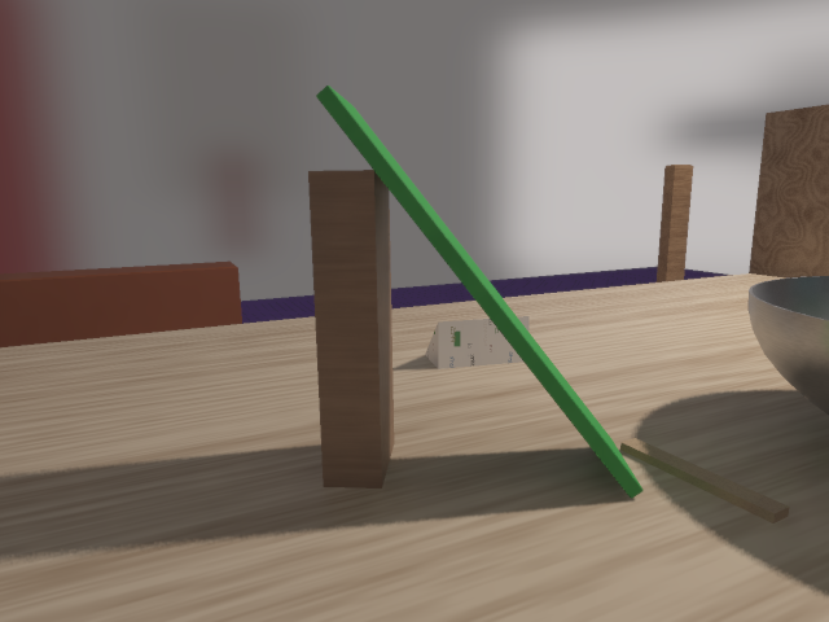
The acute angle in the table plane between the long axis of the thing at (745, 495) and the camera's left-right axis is 61 degrees.
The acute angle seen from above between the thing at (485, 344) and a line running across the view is 13 degrees.
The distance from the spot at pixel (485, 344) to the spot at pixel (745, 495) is 0.253 m.
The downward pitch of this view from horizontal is 11 degrees.
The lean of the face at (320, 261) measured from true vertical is 0 degrees.
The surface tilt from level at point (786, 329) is 83 degrees.
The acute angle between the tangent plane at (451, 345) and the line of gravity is 0 degrees.
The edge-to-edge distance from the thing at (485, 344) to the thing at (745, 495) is 0.179 m.
